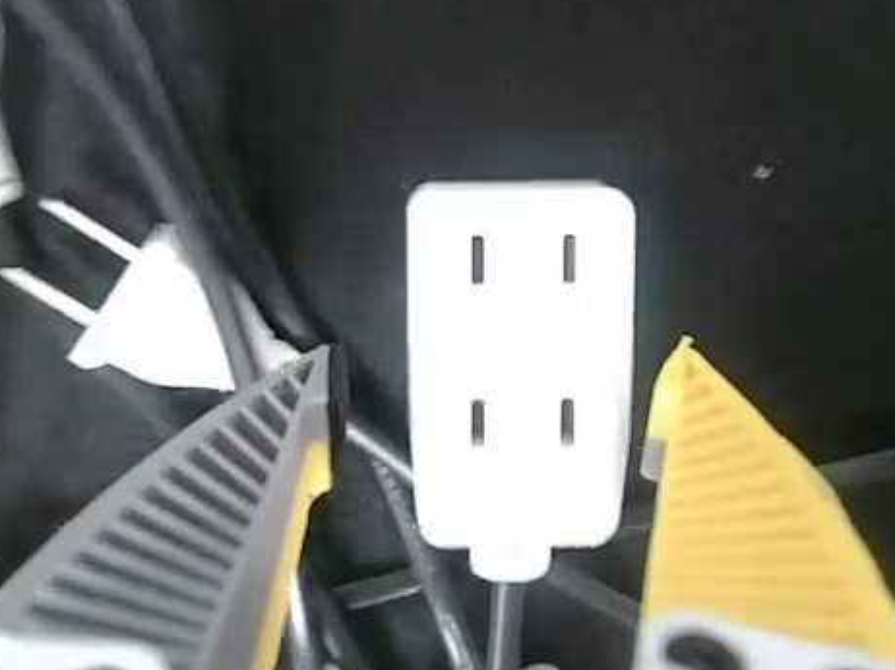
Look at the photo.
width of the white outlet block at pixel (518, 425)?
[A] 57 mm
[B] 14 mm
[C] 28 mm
[C] 28 mm
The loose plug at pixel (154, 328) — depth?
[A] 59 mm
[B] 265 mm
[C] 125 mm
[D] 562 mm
[C] 125 mm
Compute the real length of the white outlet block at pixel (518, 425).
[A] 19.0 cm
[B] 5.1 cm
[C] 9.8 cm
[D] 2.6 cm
[B] 5.1 cm
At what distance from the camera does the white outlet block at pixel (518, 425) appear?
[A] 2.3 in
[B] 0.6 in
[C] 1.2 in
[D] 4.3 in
[D] 4.3 in
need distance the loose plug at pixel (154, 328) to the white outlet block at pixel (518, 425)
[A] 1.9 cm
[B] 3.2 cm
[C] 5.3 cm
[C] 5.3 cm
